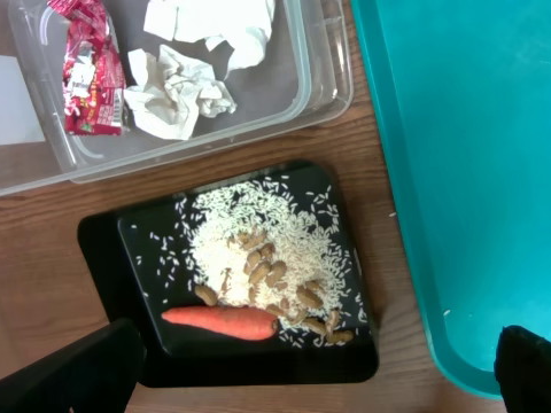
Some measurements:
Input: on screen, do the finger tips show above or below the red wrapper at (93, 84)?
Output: Below
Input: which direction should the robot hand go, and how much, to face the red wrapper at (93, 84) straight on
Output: Left by 201 mm / up by 26 mm
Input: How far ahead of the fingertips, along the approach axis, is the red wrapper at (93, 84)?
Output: Roughly 272 mm
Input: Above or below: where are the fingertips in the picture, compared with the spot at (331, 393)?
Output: Above
